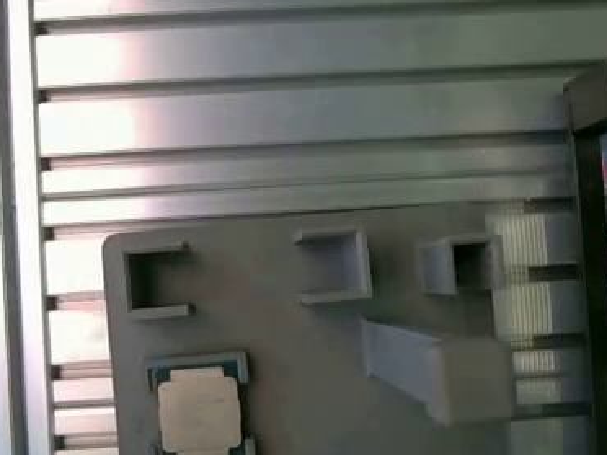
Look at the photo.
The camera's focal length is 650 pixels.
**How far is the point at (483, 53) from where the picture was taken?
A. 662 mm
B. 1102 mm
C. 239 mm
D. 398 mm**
D.

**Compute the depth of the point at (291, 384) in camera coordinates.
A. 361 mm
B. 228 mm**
A.

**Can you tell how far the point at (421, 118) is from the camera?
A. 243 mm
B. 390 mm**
B.

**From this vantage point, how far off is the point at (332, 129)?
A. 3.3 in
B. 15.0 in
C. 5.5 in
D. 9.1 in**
B.

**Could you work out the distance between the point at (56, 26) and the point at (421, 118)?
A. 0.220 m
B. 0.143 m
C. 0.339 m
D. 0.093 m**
A.

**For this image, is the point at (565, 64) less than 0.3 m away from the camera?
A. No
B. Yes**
A.

